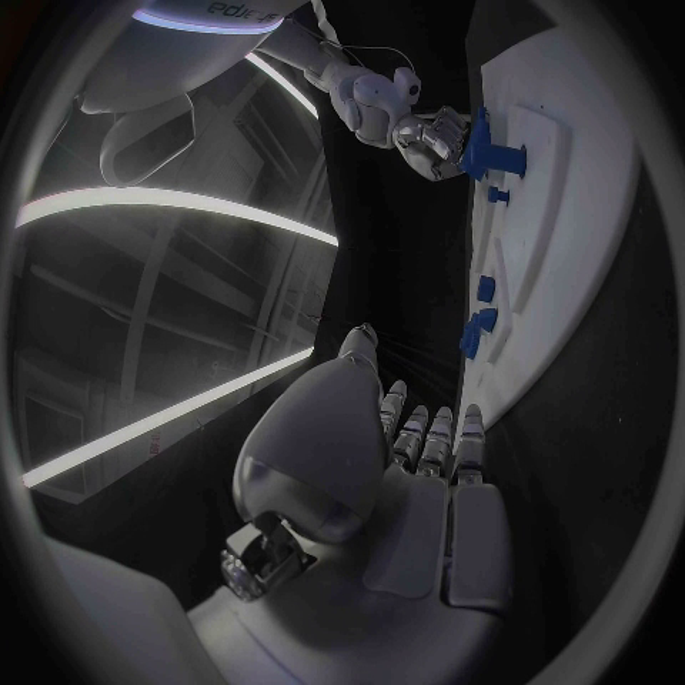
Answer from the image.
Would the surface at <491, 159> be more than 18 cm from the camera in this shot? Return a boolean.

false

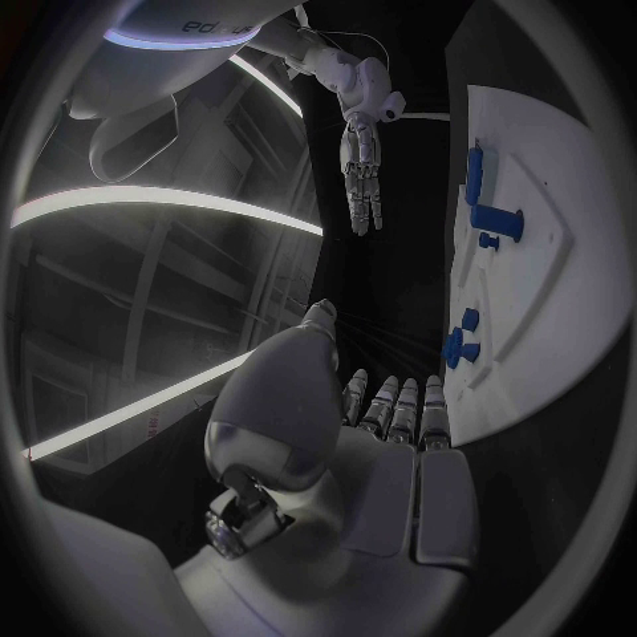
Would the surface at <477, 315> be more than 30 cm from the camera in this shot? Return a boolean.

false

